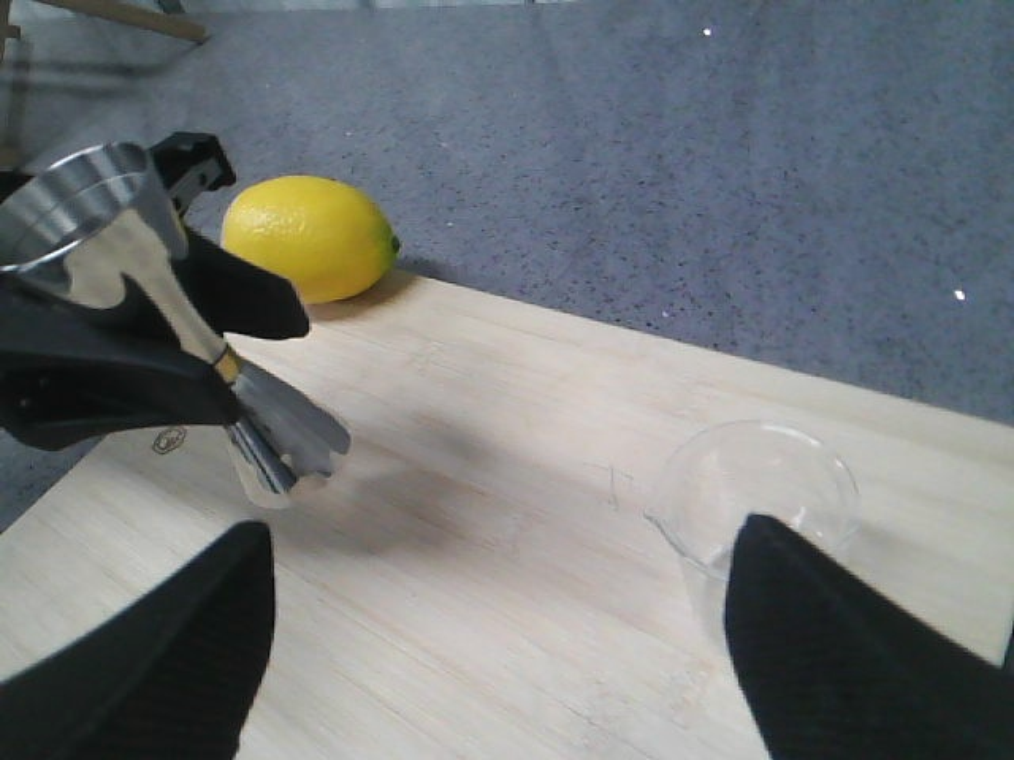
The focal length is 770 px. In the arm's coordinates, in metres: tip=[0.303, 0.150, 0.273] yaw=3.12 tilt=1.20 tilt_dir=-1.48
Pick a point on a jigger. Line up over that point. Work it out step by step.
Jigger: pixel (103, 190)
Spot straight below the gripper: below the picture
Gap right in the picture ~ -0.102 m
Gap up in the picture ~ 0.120 m
Picture right, in the arm's axes = (cos(yaw), sin(yaw)) = (cos(3.12), sin(3.12)) = (-1.000, 0.022)
Picture up, in the arm's axes = (-sin(yaw), cos(yaw)) = (-0.022, -1.000)
Move = gap right * picture right + gap up * picture up = -0.102 * (-1.000, 0.022) + 0.120 * (-0.022, -1.000) = (0.099, -0.122) m
Target = tip + move = (0.303, 0.150) + (0.099, -0.122) = (0.402, 0.028) m
Distance to move = sqrt(0.099**2 + (-0.122)**2) = 0.157 m
Lined up to begin with (within 0.02 m)? 0.157 >= 0.02, so no
